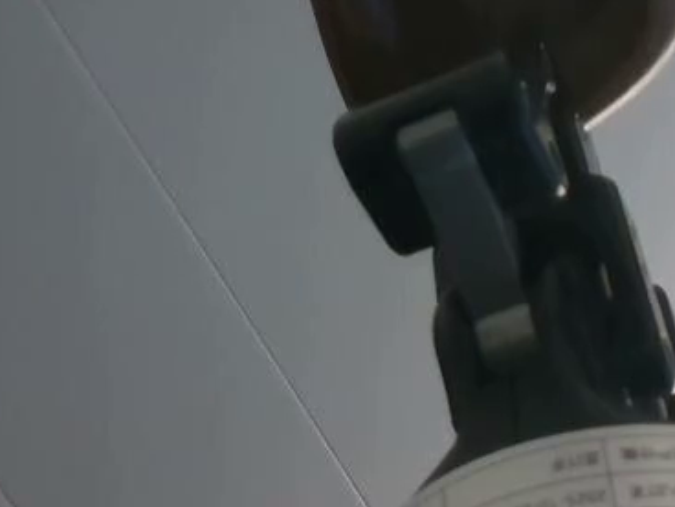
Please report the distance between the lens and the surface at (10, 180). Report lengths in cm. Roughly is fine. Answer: The depth of the surface at (10, 180) is 143 cm.
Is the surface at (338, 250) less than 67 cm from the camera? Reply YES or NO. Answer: NO
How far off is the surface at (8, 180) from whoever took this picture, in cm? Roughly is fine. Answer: The surface at (8, 180) appears at a camera distance of 143 cm.
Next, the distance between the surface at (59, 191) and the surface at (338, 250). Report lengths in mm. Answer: As the crow flies, the surface at (59, 191) to the surface at (338, 250) is 363 mm.
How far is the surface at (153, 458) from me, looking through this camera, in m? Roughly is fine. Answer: The surface at (153, 458) is at a depth of 1.58 m.
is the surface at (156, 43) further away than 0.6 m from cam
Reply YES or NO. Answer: YES
